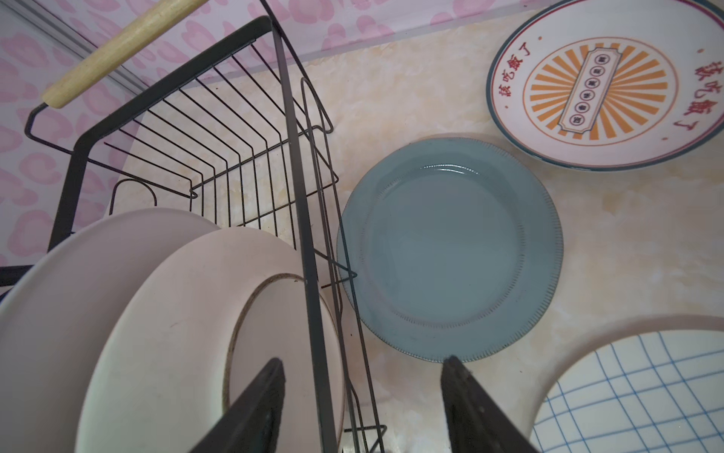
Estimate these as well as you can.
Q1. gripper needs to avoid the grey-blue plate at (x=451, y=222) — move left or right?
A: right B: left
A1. B

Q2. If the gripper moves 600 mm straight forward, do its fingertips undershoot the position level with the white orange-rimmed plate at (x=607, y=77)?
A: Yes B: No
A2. B

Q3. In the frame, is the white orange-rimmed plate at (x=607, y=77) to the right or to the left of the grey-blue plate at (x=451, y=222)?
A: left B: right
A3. B

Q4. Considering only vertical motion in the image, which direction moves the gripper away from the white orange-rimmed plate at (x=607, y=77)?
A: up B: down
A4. B

